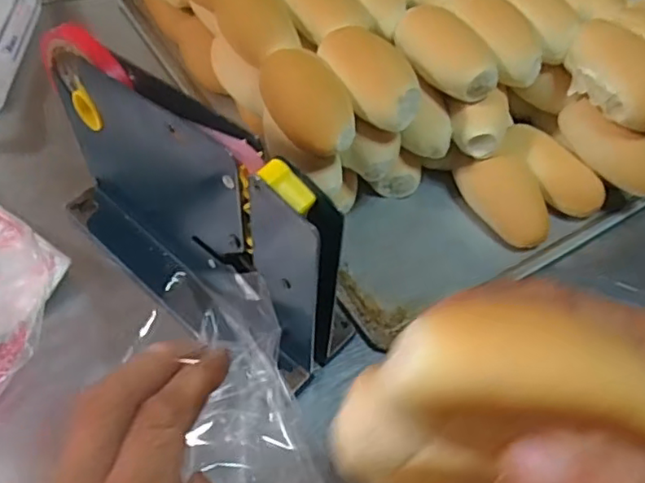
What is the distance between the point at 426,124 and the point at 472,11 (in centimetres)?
9.6

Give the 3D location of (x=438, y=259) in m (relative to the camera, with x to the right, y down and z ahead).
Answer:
(0.082, 0.013, 0.426)

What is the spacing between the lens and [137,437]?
20.5cm

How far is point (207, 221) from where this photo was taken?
33.9 centimetres

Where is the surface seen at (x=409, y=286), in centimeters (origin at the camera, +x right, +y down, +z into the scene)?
(5.9, 3.1, 40.8)

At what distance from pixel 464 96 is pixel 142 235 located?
0.24 metres

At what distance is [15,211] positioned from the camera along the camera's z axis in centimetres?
43.4

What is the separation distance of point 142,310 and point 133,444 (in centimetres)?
19.4

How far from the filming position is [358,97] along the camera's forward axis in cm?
37.9

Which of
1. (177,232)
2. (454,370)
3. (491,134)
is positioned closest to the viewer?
(454,370)

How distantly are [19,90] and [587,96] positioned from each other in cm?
44.2

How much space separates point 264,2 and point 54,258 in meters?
0.23

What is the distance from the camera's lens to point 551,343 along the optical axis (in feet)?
0.53

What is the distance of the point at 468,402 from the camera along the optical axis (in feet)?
0.52

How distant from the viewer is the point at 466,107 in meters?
0.42

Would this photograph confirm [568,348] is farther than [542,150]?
No

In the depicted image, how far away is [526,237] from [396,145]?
0.365 feet

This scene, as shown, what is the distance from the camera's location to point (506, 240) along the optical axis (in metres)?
0.42

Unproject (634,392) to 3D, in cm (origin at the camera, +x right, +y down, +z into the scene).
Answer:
(8.2, 3.9, 15.7)

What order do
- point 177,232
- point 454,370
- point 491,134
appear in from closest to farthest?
point 454,370 < point 177,232 < point 491,134

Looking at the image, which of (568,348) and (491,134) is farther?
(491,134)

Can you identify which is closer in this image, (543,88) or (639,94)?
(639,94)

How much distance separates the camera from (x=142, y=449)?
200 millimetres
